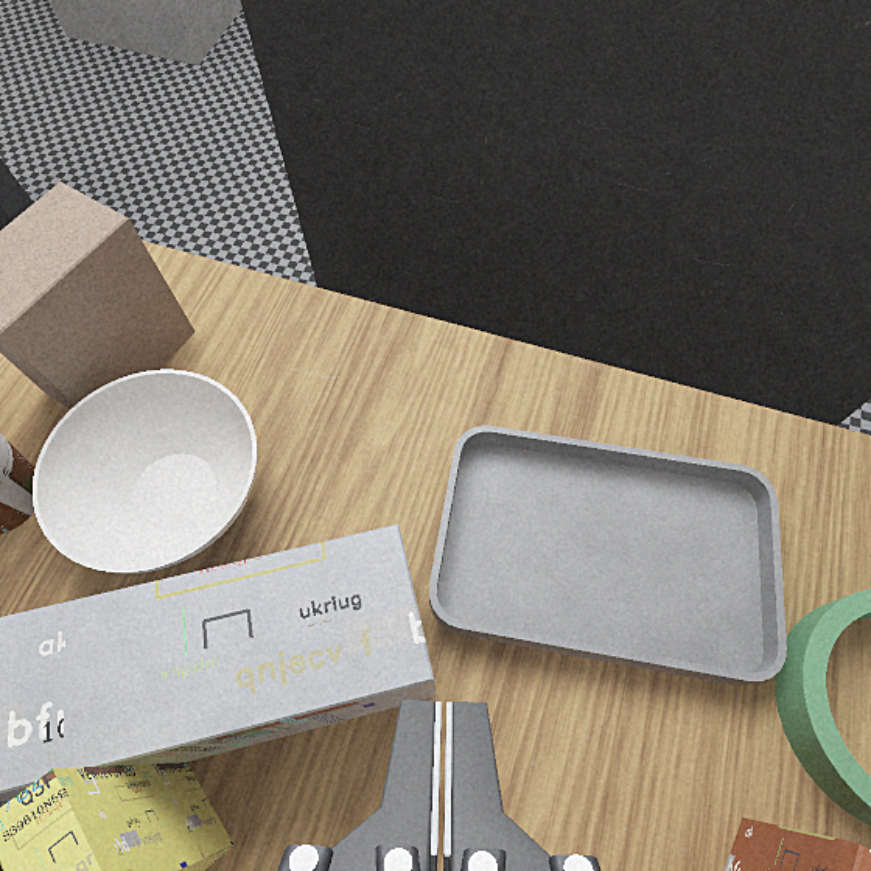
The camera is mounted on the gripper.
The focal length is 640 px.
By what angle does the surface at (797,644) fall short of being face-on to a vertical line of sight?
90°
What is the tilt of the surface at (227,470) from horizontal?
39°
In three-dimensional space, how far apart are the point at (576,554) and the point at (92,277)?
25.1 centimetres
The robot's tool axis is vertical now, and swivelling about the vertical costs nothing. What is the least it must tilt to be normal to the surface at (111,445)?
46°
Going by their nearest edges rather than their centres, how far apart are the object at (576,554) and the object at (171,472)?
8.6 centimetres
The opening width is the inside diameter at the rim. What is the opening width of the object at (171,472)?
9.4 centimetres
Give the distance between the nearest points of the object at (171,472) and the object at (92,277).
0.8 centimetres
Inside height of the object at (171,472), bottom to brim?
3.4 centimetres
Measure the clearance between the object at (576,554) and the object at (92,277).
16.5 centimetres
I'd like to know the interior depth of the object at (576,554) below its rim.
1.4 centimetres
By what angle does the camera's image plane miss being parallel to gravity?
64°
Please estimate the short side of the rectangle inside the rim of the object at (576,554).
9.1 centimetres
